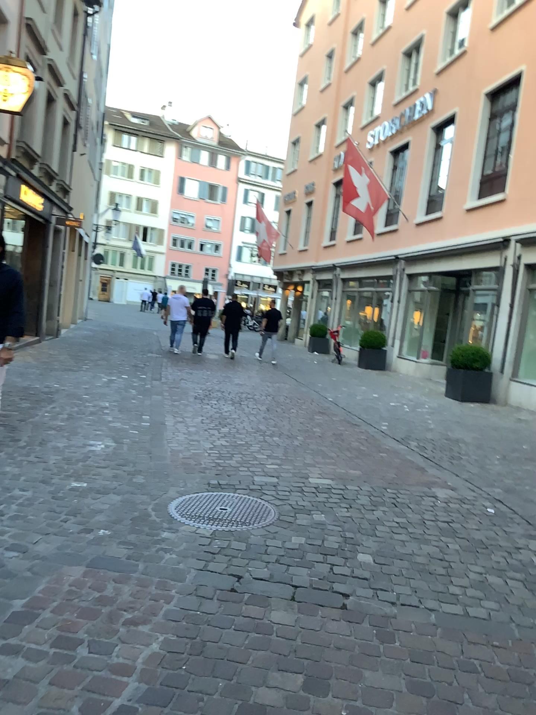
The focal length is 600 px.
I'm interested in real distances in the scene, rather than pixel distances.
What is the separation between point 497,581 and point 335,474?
1865mm

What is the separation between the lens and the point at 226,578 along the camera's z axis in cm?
292

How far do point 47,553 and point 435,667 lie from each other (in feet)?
6.25

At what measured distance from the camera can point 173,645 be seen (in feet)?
7.52

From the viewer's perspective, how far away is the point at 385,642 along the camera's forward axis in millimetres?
2469

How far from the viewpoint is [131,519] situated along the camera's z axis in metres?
3.57

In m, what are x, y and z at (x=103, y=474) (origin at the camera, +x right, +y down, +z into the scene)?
(-1.18, 0.90, 4.28)

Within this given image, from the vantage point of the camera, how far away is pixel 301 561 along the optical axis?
3195mm

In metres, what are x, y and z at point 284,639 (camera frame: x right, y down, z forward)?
(0.07, 1.17, 2.41)

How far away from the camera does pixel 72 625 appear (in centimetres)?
235

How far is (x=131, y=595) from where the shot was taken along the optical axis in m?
2.65

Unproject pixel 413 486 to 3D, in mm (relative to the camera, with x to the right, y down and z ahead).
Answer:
(1187, 1107, 4840)

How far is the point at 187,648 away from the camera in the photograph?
89.9 inches

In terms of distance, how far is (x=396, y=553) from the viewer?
3463 millimetres
